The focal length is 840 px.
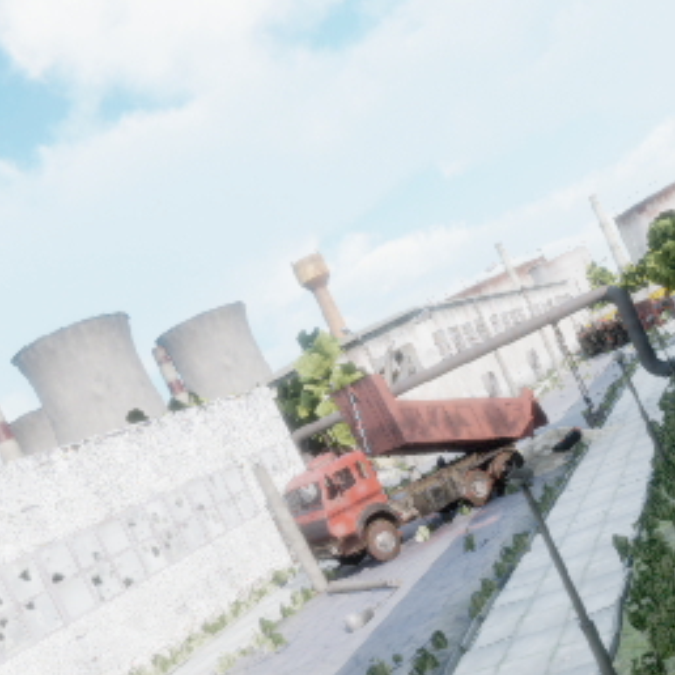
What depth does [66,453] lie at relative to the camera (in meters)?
28.0

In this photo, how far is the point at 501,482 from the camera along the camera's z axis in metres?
29.3

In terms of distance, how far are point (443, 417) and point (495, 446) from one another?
118 inches

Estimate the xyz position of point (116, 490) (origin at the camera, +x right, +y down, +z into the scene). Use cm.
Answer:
(-764, 557, 2910)

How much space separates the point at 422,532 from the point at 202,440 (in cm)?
1133

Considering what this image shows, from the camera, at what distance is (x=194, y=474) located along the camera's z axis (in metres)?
33.1

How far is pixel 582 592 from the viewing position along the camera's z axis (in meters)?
14.8

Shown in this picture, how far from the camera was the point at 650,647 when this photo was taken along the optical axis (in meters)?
10.7

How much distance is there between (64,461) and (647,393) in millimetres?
25745

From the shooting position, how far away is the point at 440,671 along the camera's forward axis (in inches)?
555

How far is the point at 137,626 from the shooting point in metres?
26.9

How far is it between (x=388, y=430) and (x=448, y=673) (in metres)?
15.2

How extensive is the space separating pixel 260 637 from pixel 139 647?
585cm

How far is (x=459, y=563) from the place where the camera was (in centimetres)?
2167

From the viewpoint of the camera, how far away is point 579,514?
21021 millimetres

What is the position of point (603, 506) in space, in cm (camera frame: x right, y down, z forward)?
(684, 444, 2069)

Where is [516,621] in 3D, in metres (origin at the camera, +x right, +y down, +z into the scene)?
(3.34, 5.32, 14.72)
